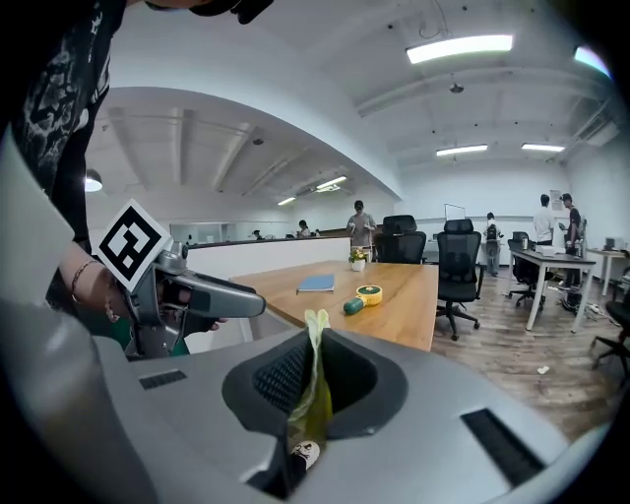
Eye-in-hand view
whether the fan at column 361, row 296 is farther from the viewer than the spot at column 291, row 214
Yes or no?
no
